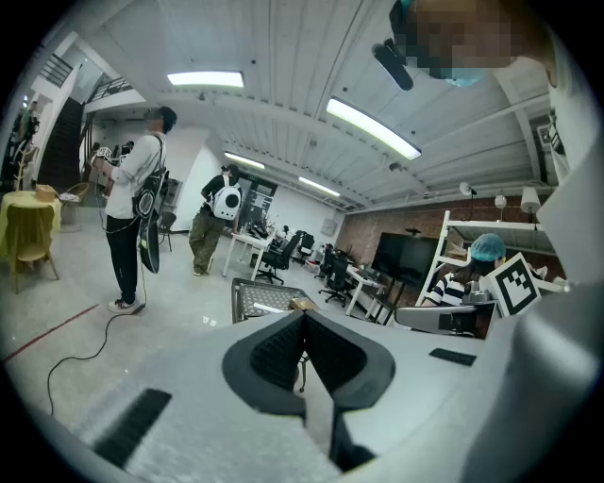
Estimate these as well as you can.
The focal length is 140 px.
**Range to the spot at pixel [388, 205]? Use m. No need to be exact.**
I'd estimate 3.30 m.

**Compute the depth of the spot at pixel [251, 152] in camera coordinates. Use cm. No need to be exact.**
365 cm, roughly.

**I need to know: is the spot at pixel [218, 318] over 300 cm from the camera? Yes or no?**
no

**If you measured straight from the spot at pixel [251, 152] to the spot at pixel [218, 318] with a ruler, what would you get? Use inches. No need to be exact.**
165 in or so.

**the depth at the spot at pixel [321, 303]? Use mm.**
Its depth is about 2639 mm.

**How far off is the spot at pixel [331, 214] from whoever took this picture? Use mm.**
Approximately 5311 mm.

